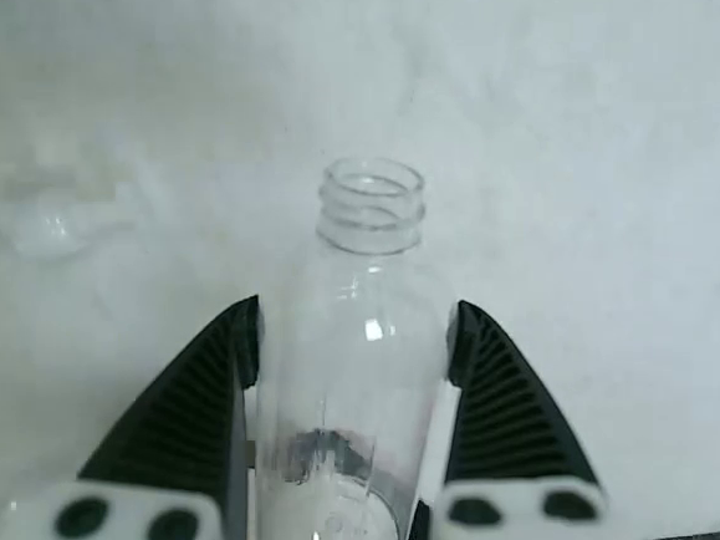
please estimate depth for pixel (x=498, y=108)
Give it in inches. 7.0 in
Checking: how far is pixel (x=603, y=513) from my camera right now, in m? 0.076 m
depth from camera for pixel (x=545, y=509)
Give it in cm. 7.6 cm
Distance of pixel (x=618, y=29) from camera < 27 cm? yes
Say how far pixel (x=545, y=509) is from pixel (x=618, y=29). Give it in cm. 14.7 cm
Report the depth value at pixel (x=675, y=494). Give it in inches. 10.0 in
